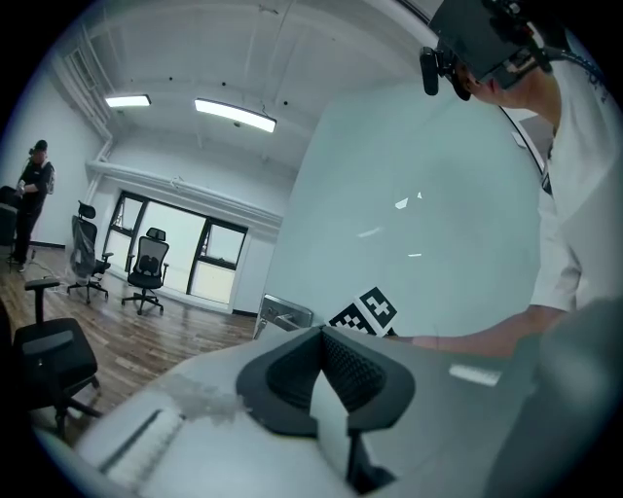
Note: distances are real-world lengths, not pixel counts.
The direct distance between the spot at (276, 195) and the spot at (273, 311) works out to 2.63 metres.
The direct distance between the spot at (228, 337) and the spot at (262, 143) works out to 3.03 metres.
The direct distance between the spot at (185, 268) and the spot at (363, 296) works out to 3.11 metres.
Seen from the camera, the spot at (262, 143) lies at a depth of 2.14 metres.
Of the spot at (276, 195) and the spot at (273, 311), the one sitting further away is the spot at (276, 195).
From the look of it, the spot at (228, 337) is 1.57 metres from the camera.
